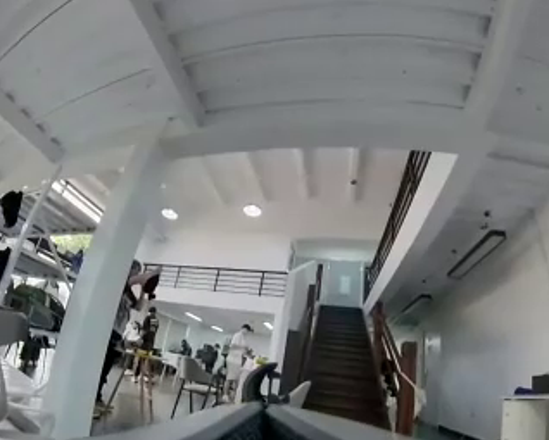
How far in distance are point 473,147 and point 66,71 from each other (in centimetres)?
317.2

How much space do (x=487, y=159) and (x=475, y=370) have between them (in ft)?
9.482

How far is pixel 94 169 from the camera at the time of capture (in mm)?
2382

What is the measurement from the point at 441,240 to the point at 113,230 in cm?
352.5

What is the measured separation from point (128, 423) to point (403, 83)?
3.709 m

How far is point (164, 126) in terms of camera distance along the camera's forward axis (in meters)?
2.106

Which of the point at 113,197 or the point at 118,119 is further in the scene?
the point at 118,119

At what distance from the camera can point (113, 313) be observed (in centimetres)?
146.9

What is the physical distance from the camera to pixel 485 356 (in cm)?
257.1

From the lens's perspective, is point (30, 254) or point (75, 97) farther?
point (75, 97)

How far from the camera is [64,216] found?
5.518 feet

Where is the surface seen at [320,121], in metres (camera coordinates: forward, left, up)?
(1.768, -0.307, 0.675)

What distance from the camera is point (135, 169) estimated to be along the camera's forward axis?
186.0 cm

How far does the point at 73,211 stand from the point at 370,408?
4.046m

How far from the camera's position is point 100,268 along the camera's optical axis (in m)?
1.427

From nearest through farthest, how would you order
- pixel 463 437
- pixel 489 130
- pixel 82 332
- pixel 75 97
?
pixel 82 332 → pixel 489 130 → pixel 75 97 → pixel 463 437

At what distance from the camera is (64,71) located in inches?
68.91

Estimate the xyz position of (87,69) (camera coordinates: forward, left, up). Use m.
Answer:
(1.757, 1.464, 1.278)

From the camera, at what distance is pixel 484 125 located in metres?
1.475

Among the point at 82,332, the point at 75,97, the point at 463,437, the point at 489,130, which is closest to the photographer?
the point at 82,332

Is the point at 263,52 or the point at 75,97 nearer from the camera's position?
the point at 263,52

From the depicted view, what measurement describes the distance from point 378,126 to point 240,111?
3.331 ft

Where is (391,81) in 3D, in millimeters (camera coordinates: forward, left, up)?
(1642, -769, 953)
